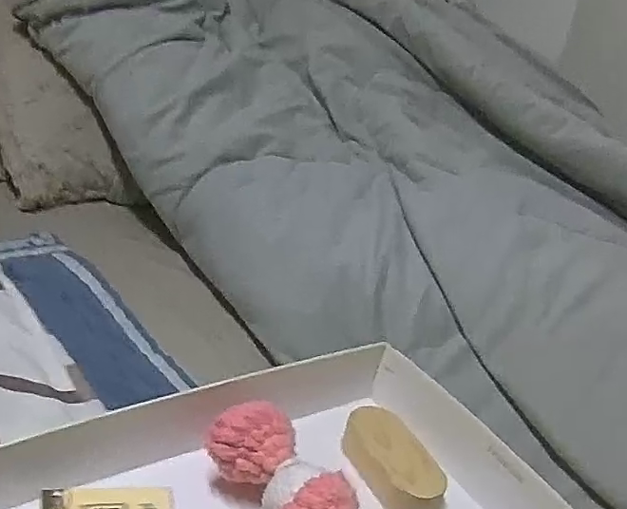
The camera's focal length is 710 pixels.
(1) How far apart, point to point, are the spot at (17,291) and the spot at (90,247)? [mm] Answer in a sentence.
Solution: In the real scene, the spot at (17,291) and the spot at (90,247) are separated by 162 mm, point to point.
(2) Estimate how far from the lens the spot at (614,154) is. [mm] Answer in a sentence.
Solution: The distance between the lens and the spot at (614,154) is 716 mm.
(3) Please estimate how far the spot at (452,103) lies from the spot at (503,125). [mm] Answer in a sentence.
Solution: Between the spot at (452,103) and the spot at (503,125), the distance is 74 mm.
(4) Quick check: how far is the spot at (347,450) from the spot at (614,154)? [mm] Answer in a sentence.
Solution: The actual distance between the spot at (347,450) and the spot at (614,154) is close to 465 mm.
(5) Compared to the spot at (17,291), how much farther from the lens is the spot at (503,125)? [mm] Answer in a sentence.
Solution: The additional distance from the camera to the spot at (503,125), beyond the spot at (17,291), is 240 mm.
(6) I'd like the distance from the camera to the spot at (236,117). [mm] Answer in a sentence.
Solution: From where the picture was taken, the spot at (236,117) is about 725 mm away.
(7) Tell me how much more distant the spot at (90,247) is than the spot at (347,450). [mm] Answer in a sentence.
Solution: Along the depth axis, the spot at (90,247) lies beyond the spot at (347,450) by 232 mm.
